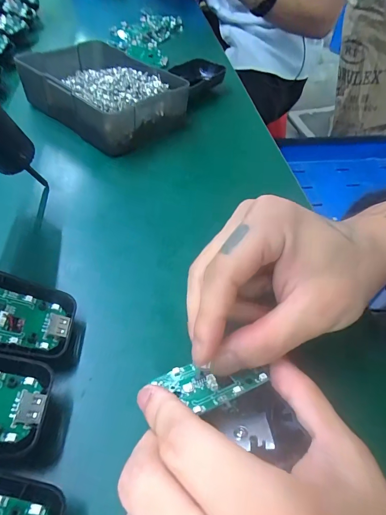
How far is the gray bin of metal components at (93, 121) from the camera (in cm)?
37.5
